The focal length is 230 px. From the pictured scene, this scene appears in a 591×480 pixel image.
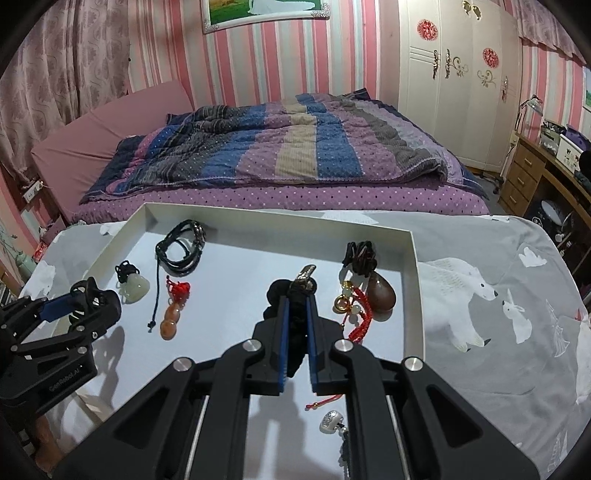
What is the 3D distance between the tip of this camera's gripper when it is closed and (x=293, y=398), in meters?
0.075

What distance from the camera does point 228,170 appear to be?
2.823ft

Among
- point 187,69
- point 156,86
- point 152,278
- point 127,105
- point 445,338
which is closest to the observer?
point 445,338

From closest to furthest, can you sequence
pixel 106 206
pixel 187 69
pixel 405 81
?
pixel 106 206, pixel 405 81, pixel 187 69

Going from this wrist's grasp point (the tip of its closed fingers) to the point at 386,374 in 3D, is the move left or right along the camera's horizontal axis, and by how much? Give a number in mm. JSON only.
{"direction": "right", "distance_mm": 29}

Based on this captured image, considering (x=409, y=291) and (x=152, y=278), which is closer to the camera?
(x=409, y=291)

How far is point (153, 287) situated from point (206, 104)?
2800mm

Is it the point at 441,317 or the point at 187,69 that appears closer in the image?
the point at 441,317

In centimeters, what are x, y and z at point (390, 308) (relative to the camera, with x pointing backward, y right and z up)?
(-17.4, 8.0, -5.5)

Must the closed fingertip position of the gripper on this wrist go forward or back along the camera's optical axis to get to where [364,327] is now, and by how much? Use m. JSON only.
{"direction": "forward", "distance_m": 0.036}

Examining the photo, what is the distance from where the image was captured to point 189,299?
196 mm

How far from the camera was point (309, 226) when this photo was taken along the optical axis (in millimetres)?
222

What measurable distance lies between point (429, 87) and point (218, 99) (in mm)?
2266

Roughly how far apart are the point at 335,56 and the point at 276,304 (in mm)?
2653

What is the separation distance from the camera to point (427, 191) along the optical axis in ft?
2.494

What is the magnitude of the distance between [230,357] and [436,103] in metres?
2.385

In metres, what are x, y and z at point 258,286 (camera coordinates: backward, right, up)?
(-0.206, -0.035, -0.040)

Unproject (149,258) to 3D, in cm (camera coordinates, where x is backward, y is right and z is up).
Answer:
(-23.5, -17.7, -1.9)

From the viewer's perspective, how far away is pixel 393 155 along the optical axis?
0.843m

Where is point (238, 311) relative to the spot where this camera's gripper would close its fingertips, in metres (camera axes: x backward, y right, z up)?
(-0.059, -0.051, -0.023)

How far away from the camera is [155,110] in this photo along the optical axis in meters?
1.592

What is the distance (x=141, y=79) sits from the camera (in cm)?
139.5

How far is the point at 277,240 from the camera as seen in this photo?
0.236 m

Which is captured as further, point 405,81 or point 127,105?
point 405,81

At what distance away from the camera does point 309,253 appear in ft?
0.747

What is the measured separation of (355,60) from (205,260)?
262.7cm

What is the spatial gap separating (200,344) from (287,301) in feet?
0.355
